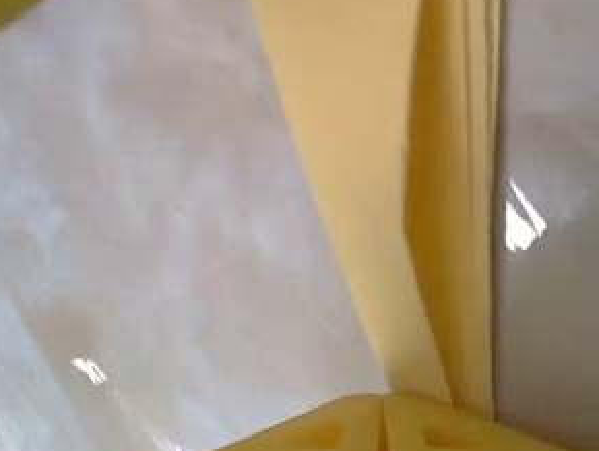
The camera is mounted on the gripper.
Operator: What is the direct line distance between the spot at pixel [308, 449] and the spot at pixel [480, 238]? (in m) Reply in plain English.
Robot: About 0.026 m, straight-line.
Operator: Is the spot at pixel [106, 410] or the spot at pixel [263, 220] the nearer one? Reply in plain English.
Robot: The spot at pixel [263, 220] is closest.
Operator: The spot at pixel [341, 116] from the spot at pixel [505, 94], distance? (in m) Reply in plain English.
Robot: Close to 0.020 m.
Operator: is the spot at pixel [224, 178] behind the spot at pixel [308, 449] depth-wise
Write 1 for yes and 0 for no.
Robot: 1
Operator: How far back from the lens is the spot at pixel [480, 238]? (in m) Reply in plain English.
Robot: The spot at pixel [480, 238] sits about 0.080 m away.
Operator: Please report the distance between the lens and the spot at pixel [341, 116]. (in m) Reply in plain English.
Robot: Roughly 0.089 m.
Operator: What's the distance from my viewpoint to the spot at pixel [505, 94]? (in m) Reply in plain English.
Robot: 0.075 m, roughly.
